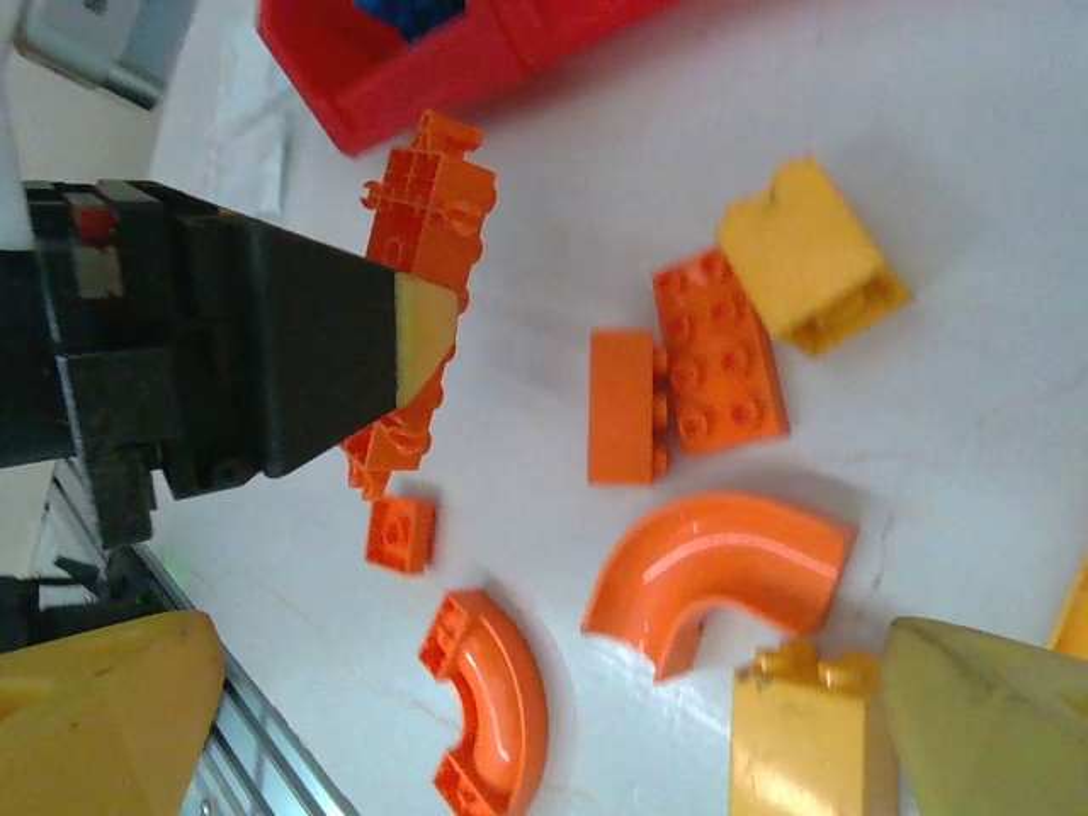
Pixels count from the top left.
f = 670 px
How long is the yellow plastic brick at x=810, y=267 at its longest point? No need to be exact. about 5 centimeters
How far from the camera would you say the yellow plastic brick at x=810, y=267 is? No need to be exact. about 17 centimeters
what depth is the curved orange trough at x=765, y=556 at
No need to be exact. about 19 centimeters
